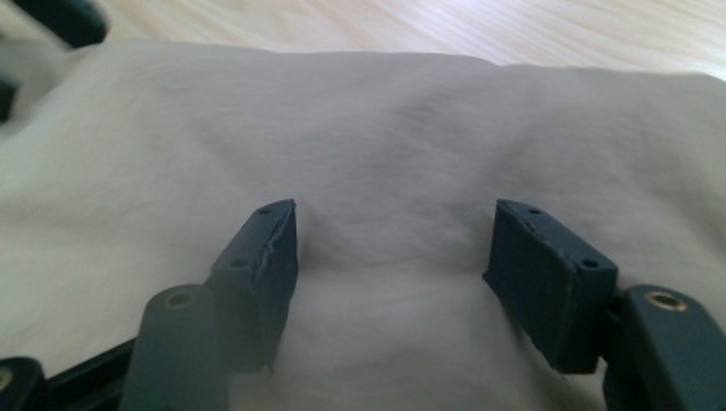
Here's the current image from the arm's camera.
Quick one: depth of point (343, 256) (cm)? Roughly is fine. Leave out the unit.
12
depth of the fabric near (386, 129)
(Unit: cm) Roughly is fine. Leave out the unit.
16
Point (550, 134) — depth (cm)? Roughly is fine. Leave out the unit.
16
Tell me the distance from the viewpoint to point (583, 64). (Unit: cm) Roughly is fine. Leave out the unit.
19
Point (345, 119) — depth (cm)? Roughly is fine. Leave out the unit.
16
